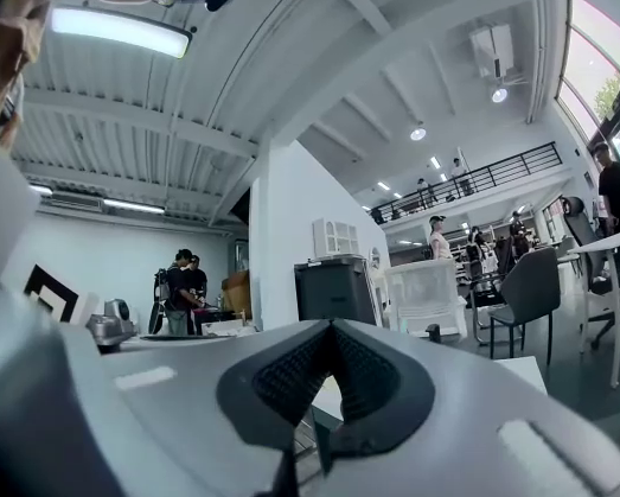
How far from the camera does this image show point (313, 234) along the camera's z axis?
3034 mm

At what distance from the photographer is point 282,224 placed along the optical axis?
1.564m

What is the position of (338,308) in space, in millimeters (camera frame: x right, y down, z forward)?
(208, 461, 1315)

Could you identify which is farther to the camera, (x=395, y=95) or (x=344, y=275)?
(x=395, y=95)

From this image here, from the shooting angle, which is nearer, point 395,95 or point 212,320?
point 212,320

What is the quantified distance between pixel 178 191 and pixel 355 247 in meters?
3.487

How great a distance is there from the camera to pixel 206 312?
2052mm

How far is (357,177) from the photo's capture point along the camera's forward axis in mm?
6730

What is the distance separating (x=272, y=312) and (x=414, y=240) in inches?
245.44

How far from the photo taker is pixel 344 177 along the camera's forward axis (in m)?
7.112

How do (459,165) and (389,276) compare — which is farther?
(459,165)

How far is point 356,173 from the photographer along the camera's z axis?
6.748 m

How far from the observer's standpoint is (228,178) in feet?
8.843

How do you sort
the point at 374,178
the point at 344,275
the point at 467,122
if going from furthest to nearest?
1. the point at 374,178
2. the point at 467,122
3. the point at 344,275

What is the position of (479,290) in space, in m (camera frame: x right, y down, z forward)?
(1.618, 0.446, 1.277)

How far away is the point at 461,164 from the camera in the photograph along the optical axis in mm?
4017

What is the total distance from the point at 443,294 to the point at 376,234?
3.710 meters

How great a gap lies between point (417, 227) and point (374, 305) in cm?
496.2

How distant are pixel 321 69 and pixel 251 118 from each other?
901mm

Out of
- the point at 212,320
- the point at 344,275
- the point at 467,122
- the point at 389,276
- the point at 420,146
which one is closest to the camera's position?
the point at 389,276

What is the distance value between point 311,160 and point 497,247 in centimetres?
482.4

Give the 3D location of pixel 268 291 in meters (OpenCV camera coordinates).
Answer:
(-0.330, 0.338, 1.405)

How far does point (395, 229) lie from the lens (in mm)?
5740
